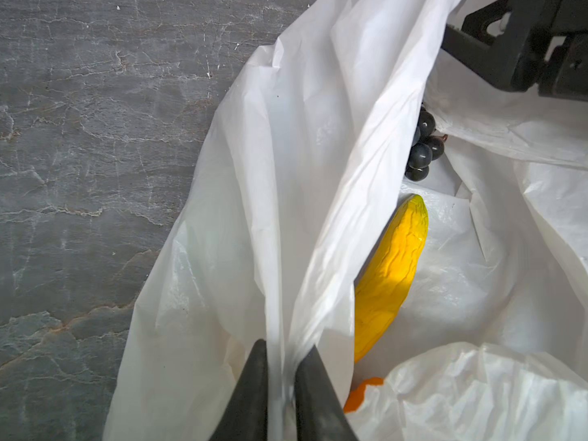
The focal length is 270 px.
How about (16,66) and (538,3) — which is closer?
(538,3)

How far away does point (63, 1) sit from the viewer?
216 mm

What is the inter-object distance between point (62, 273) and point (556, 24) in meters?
0.267

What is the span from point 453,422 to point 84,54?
1.024 feet

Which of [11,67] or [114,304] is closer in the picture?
[114,304]

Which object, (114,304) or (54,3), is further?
(54,3)

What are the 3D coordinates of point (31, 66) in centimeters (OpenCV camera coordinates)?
(-20.2, -11.0, 19.4)

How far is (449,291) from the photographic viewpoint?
0.706 feet

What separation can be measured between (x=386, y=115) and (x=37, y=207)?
214 mm

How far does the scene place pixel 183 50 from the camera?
23.2 centimetres

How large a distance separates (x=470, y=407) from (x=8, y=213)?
0.256 metres

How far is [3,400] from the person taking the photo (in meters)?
0.141

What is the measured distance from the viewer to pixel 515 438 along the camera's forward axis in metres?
0.095

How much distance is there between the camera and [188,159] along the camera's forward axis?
205 millimetres

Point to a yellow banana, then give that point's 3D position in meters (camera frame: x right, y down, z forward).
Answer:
(391, 275), at (0.066, 0.034, 0.189)

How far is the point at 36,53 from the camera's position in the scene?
197 millimetres

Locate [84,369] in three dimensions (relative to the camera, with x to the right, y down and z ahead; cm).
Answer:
(-11.9, 7.8, 15.4)

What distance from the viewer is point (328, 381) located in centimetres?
7.4
